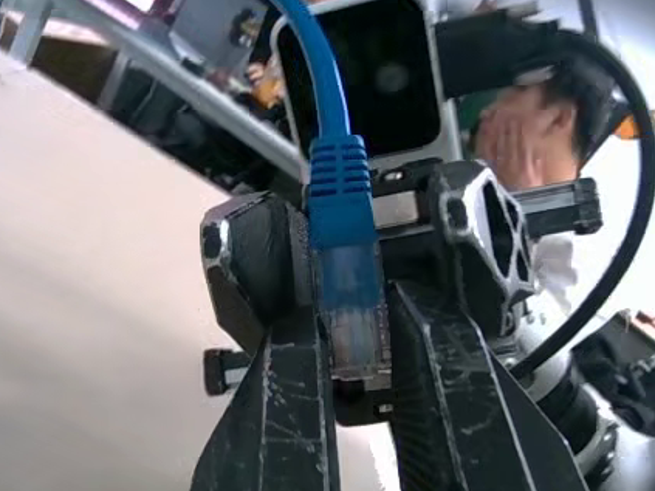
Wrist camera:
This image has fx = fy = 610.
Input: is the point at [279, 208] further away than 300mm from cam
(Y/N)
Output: N
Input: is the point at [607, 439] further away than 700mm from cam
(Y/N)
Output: N
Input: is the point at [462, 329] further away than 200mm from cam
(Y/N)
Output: N
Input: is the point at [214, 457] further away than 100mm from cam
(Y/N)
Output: N
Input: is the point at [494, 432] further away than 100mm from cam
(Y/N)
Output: N
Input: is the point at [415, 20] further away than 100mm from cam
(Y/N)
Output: Y
